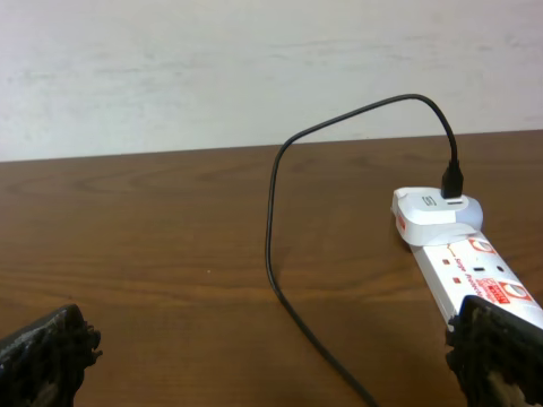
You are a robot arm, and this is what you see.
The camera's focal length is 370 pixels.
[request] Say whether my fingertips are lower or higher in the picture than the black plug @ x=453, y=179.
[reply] Lower
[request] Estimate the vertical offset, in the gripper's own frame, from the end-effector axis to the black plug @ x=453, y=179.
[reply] Down: 45 millimetres
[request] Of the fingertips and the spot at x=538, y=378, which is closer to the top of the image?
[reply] The fingertips
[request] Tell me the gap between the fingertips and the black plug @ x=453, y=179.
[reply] Roughly 290 millimetres
